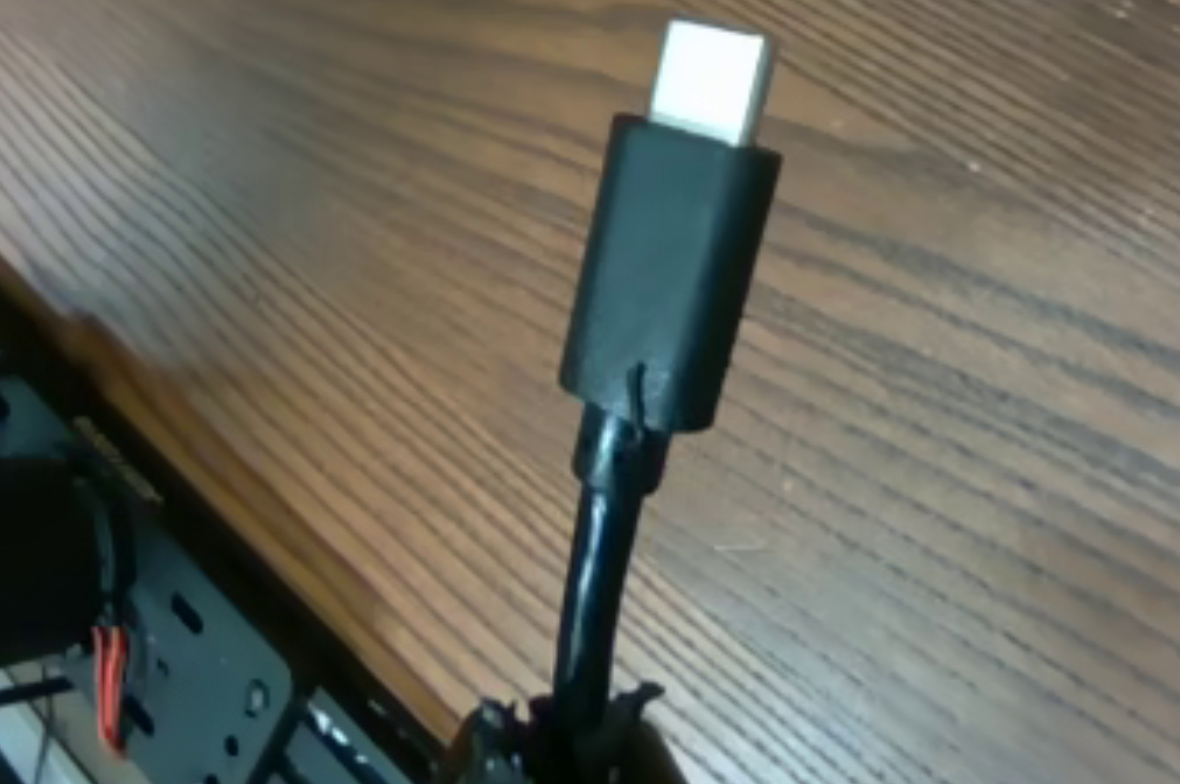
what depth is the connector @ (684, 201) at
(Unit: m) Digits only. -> 0.081
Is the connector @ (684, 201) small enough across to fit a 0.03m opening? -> yep
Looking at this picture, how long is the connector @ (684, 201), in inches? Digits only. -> 1.2
